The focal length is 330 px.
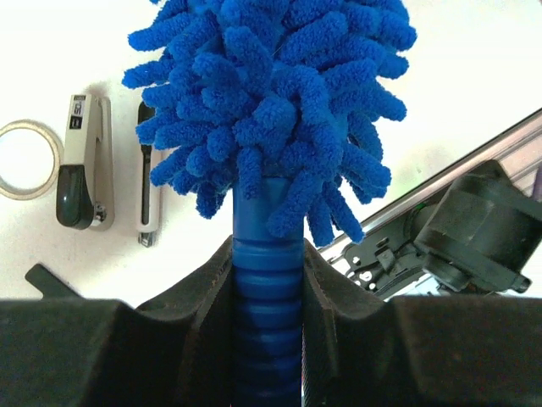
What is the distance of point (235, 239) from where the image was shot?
0.370 feet

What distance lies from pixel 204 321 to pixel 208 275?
35 millimetres

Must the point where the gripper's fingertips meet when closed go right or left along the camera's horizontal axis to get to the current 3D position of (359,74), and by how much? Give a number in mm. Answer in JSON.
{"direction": "right", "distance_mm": 27}

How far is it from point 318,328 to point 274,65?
0.074m

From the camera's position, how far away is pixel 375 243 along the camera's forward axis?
1.219ft

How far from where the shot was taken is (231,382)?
0.108 metres

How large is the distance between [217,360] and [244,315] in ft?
0.098

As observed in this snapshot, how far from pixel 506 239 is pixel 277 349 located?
0.208 meters

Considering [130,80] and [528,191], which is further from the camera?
[528,191]

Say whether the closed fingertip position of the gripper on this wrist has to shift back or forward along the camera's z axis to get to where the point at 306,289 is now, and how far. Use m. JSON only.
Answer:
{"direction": "back", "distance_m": 0.046}

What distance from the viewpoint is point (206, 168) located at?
0.104m

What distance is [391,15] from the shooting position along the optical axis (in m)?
0.100

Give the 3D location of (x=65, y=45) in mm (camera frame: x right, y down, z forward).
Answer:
(-243, -186, 388)

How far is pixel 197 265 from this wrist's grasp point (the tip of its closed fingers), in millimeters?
257

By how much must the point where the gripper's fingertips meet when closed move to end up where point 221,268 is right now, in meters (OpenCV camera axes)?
(-0.014, 0.002, -0.046)

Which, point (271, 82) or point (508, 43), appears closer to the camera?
point (271, 82)

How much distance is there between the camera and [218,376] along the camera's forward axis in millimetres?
80

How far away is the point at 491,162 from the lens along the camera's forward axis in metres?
0.362

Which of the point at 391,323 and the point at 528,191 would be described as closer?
the point at 391,323

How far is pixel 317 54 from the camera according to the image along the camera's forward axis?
0.099 metres

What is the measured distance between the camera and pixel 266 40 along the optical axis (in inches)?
3.79

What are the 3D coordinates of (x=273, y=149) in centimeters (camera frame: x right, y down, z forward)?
(0.1, -1.6, 10.0)

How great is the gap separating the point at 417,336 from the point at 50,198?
17.80 inches

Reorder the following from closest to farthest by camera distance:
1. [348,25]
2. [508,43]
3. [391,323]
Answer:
[391,323], [348,25], [508,43]

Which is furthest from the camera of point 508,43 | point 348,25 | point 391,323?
point 508,43

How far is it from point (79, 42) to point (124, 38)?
0.055 meters

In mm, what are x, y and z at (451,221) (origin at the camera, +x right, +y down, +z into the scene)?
(137, 14, 251)
